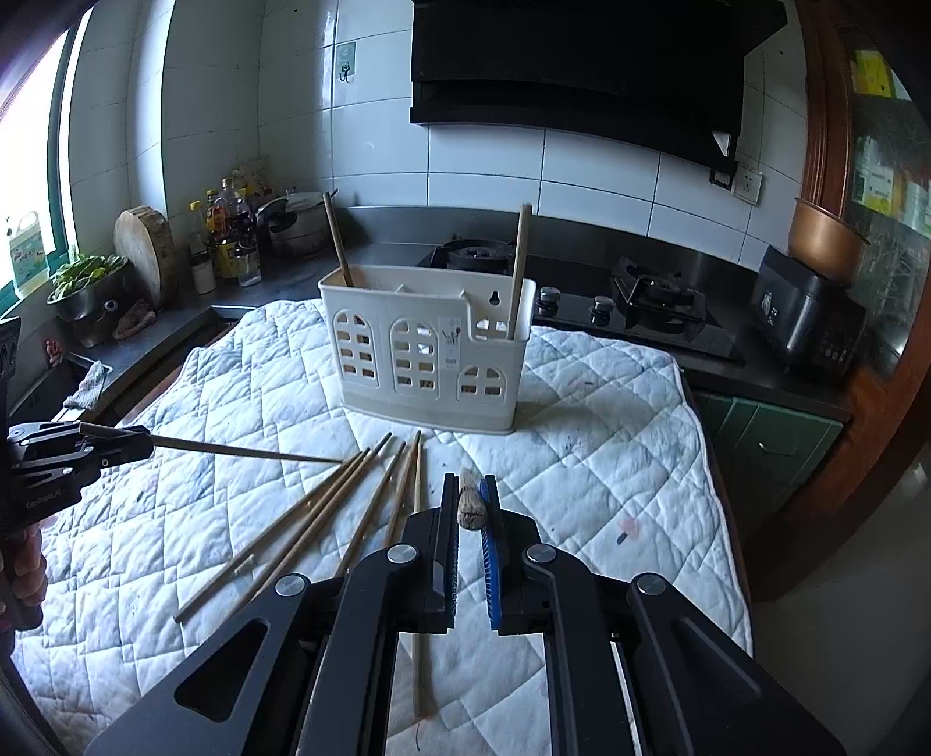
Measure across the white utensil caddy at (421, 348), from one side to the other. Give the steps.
Actual size ≈ 15.5 cm
Edge pixels: (414, 423), (429, 268)
Apparent size = √((429 - 414)² + (423 - 268)²) = 156 px
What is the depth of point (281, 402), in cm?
38.3
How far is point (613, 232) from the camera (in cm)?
87.1
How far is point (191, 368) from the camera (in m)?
0.42
